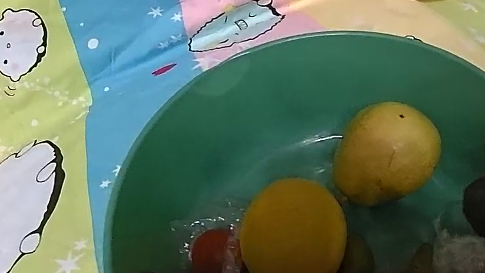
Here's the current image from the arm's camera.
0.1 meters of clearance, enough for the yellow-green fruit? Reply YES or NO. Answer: YES.
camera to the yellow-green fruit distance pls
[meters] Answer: About 0.181 meters.
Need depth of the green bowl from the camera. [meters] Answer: About 0.200 meters.
